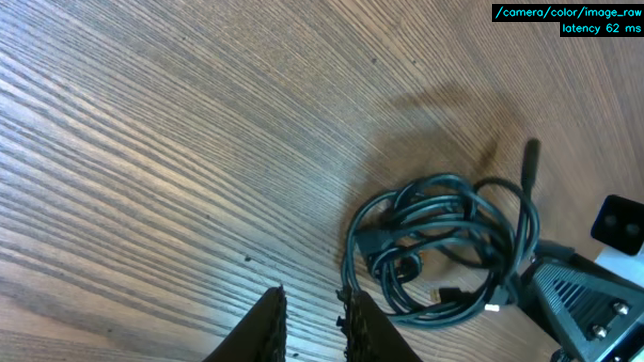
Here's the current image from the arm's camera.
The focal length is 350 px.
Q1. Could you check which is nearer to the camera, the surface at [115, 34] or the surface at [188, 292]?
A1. surface at [115, 34]

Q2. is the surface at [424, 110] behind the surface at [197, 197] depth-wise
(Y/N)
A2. Y

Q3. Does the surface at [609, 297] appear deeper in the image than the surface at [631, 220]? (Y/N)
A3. N

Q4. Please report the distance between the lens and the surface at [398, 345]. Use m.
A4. 0.063

